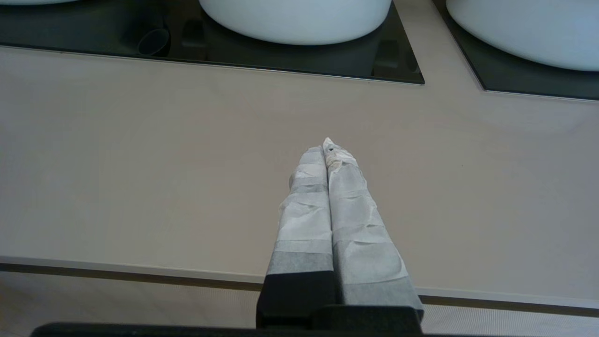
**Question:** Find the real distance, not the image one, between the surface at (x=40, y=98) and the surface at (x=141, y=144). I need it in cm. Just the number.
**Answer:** 14.3

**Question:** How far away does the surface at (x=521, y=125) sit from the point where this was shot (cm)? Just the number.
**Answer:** 35.2

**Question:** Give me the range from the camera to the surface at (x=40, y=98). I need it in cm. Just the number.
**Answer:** 33.1

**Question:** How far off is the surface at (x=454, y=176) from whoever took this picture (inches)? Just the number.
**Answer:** 11.7

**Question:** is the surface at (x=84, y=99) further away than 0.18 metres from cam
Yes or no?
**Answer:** Yes.

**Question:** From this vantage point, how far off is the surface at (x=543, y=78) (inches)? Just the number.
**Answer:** 16.2

